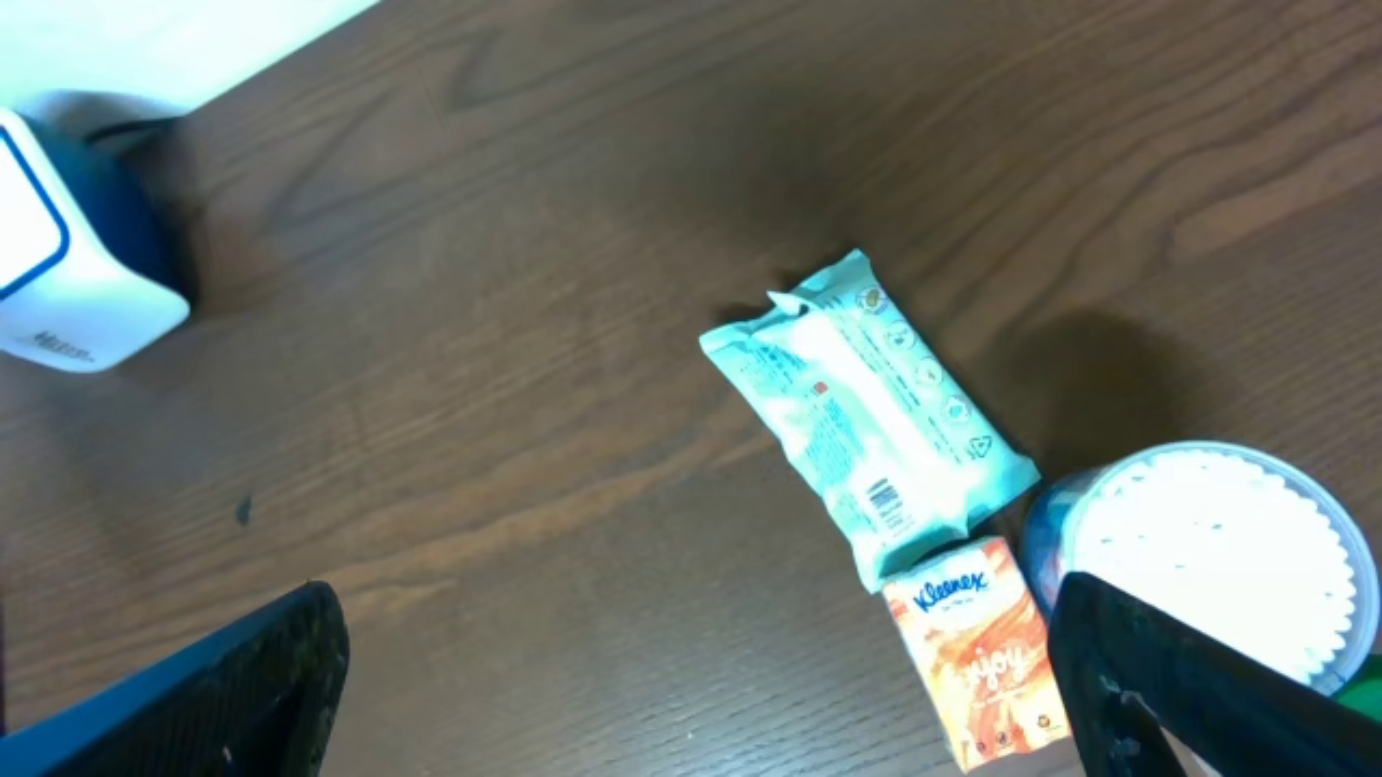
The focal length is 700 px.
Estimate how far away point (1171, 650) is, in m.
0.073
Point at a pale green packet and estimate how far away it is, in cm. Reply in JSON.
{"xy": [910, 465], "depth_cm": 29.1}
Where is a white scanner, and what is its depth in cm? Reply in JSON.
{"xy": [93, 292], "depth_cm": 37.8}
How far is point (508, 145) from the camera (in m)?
0.392
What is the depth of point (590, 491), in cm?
34.4
